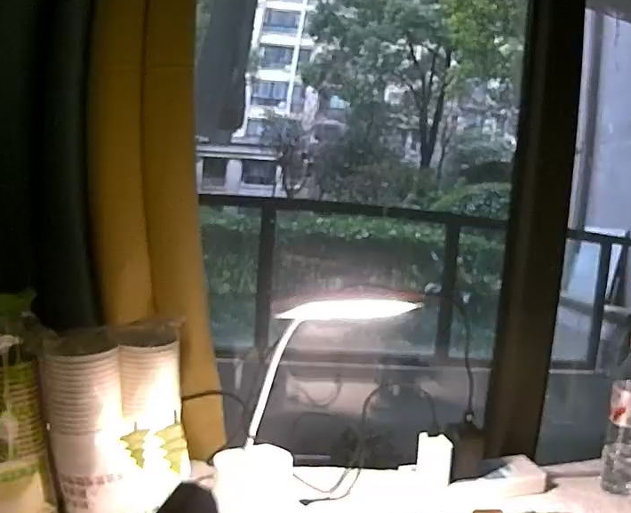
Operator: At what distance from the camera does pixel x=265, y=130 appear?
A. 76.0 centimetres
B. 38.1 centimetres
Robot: A
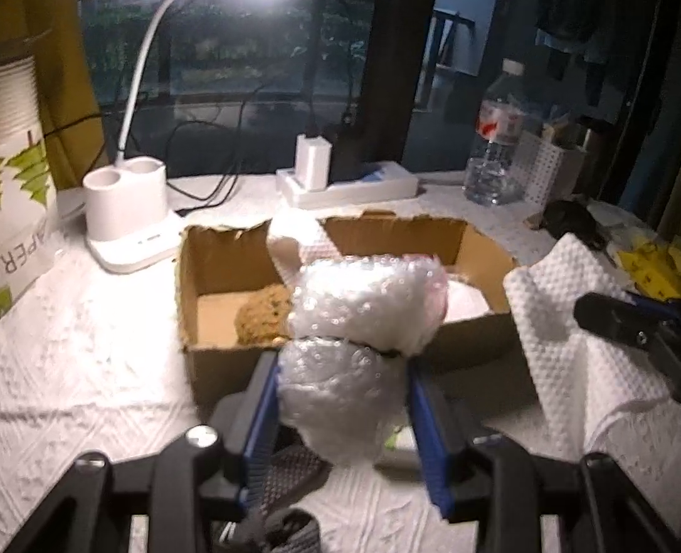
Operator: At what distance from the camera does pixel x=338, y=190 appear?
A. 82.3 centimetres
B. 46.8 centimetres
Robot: B
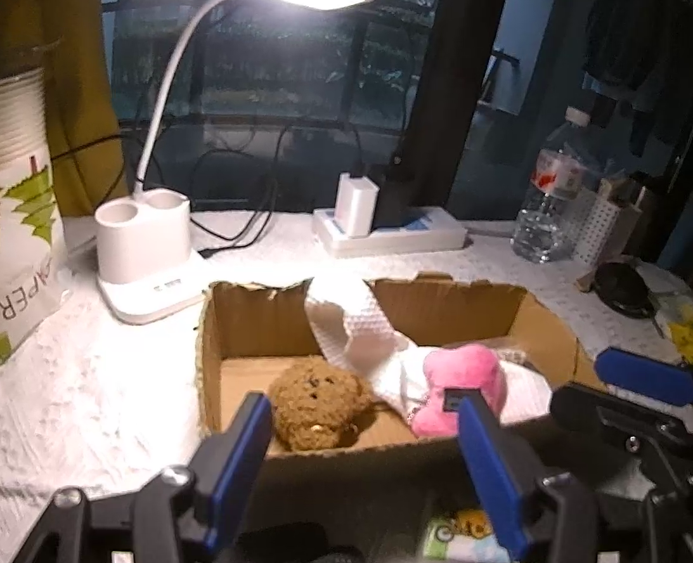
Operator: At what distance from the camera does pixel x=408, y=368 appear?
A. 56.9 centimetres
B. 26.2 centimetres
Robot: B
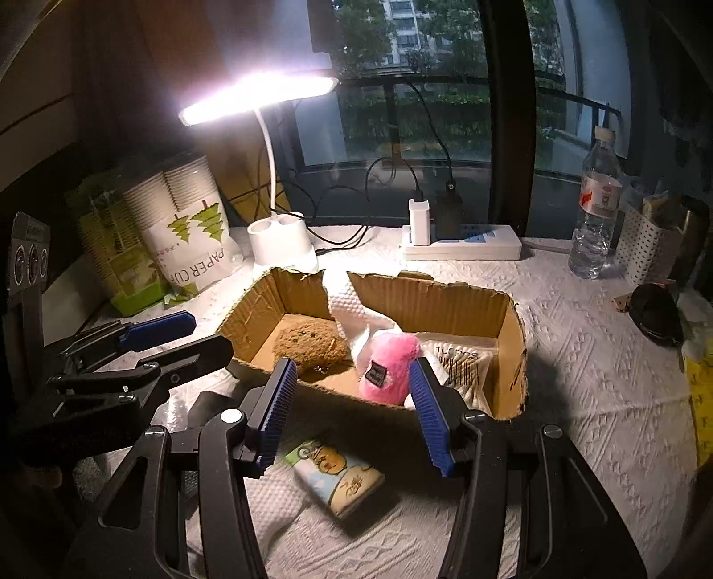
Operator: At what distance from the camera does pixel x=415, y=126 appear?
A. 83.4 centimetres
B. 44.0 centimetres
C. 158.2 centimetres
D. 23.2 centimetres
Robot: B
